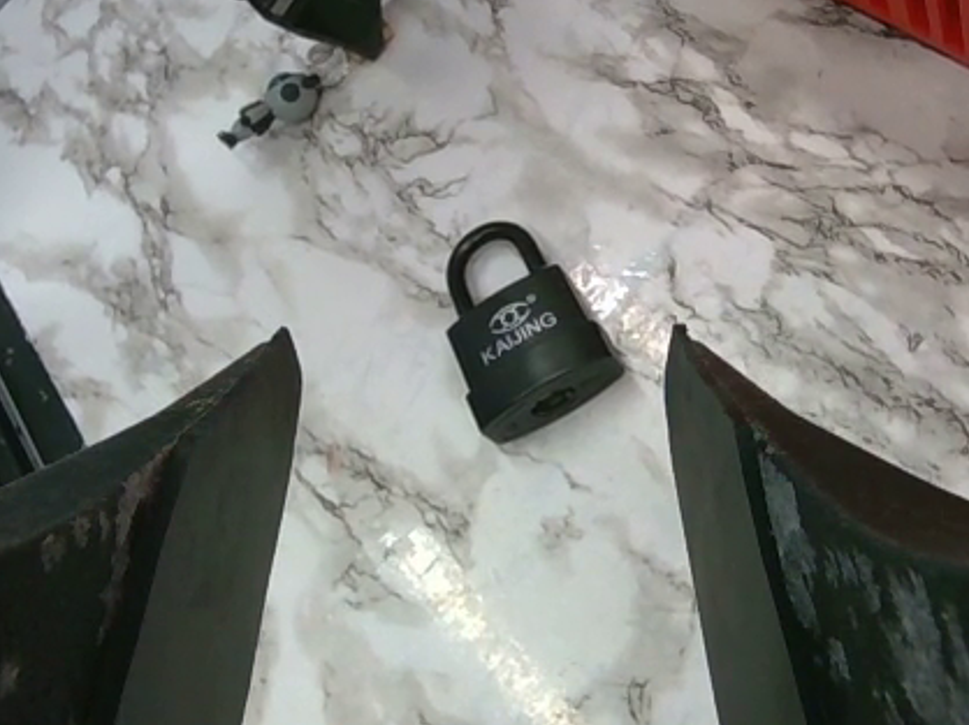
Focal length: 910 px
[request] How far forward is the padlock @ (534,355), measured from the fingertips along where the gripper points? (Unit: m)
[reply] 0.102 m
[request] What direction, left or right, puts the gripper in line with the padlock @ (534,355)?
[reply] Right
